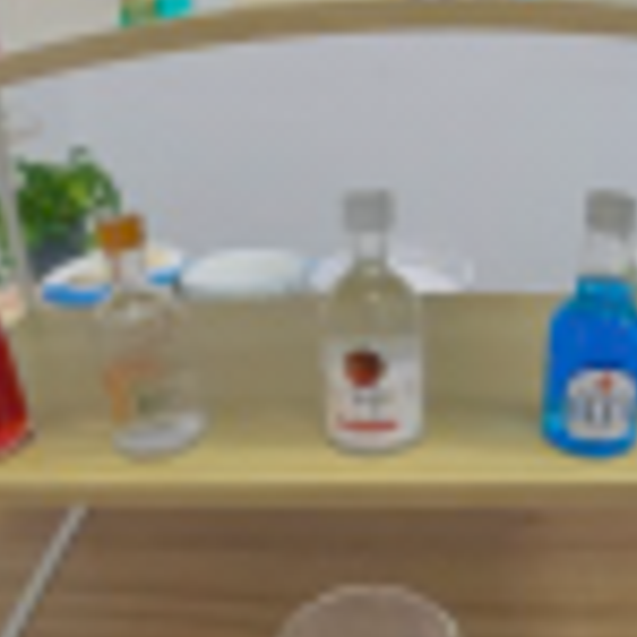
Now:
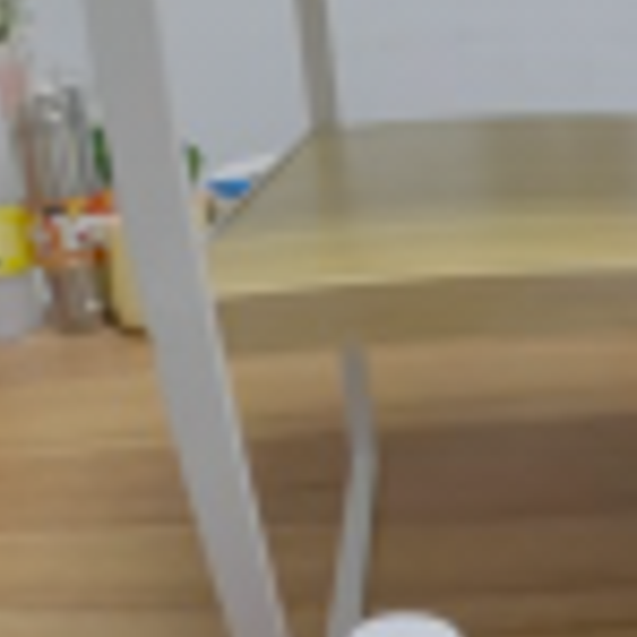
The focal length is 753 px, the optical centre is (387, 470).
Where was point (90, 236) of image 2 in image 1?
out of view
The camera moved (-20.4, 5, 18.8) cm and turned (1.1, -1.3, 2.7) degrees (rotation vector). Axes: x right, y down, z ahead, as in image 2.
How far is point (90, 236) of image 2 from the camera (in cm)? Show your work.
Same point in image 1: out of view, so can't triangulate
Depth by eye ≈ 51.7 cm
